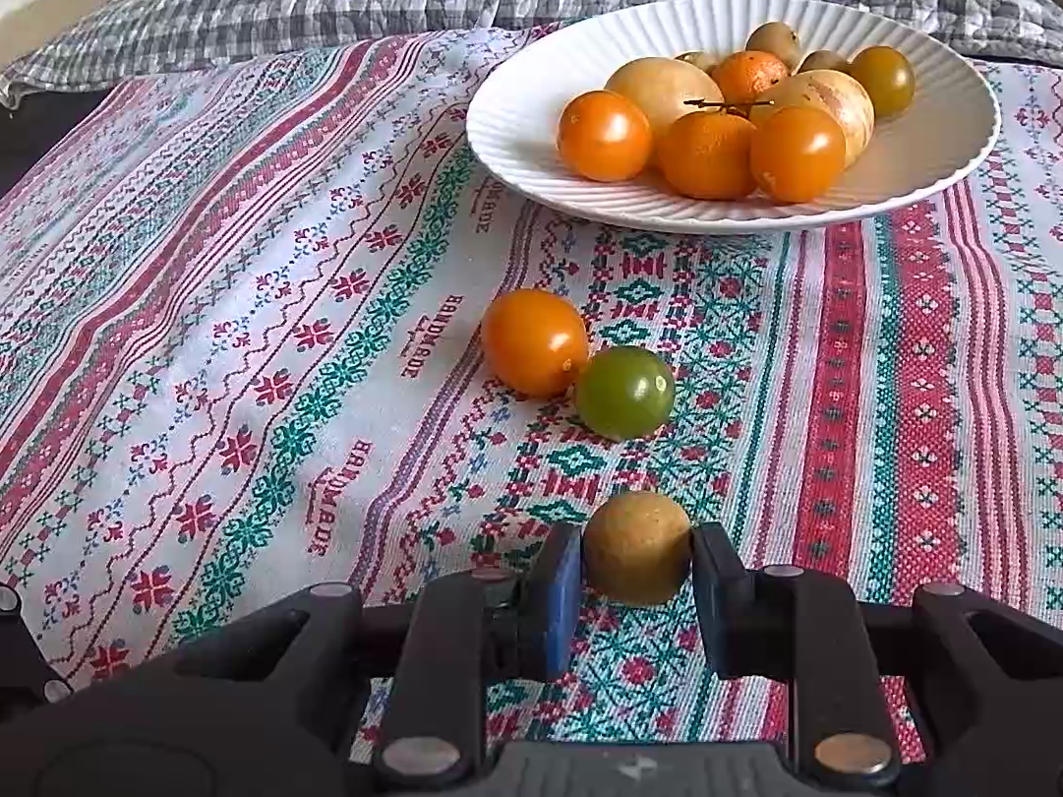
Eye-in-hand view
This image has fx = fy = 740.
**0.52 in wide hole, the green tomato seen at (627, 384) pass or not
Answer yes or no.**
no

**So how far is the round brown fruit seen at (638, 535) from the white ribbed plate seen at (922, 149)? Give it in inches. Tell me briefly.**
Looks like 7.4 in.

**How far is the green tomato seen at (627, 384) from where the picture was taken? Give it in inches. Answer in a sentence.**
The depth is 7.7 in.

